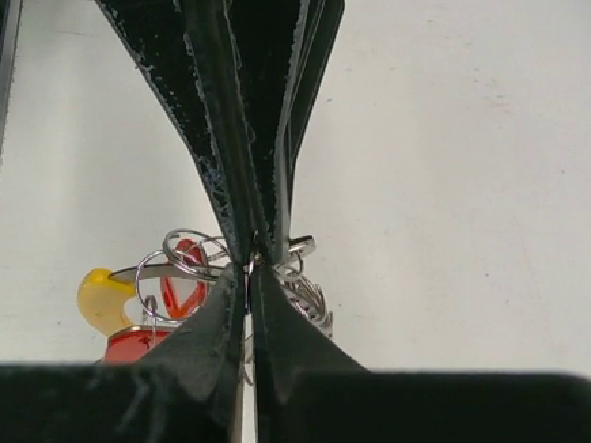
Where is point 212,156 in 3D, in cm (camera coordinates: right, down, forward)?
(-1.9, -1.5, 11.9)

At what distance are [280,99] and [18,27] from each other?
1.331ft

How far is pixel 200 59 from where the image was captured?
10.3cm

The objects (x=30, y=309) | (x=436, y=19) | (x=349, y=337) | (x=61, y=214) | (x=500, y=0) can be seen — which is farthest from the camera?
(x=500, y=0)

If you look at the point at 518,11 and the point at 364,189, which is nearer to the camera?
the point at 364,189

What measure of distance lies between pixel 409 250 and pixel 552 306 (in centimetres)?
14.1

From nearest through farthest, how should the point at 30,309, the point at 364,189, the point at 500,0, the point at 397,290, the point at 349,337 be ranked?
1. the point at 30,309
2. the point at 349,337
3. the point at 397,290
4. the point at 364,189
5. the point at 500,0

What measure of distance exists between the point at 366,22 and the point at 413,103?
0.342 feet

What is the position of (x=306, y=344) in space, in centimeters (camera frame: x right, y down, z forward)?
(0.2, 2.0, 8.9)

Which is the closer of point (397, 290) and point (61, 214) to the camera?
point (61, 214)

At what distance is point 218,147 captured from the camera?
4.58 inches

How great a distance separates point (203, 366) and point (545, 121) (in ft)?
1.929

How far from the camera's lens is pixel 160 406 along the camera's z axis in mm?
32

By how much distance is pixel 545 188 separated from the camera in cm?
53.8

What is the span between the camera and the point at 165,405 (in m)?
0.033

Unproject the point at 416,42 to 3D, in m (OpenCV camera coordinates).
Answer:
(0.127, -0.189, 0.564)

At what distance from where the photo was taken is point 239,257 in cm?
13.9

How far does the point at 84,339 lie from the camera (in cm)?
34.0

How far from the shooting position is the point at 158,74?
0.343 feet

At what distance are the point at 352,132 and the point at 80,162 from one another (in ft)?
0.782

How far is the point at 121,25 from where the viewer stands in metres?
0.097

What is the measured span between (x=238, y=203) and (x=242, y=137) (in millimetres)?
18
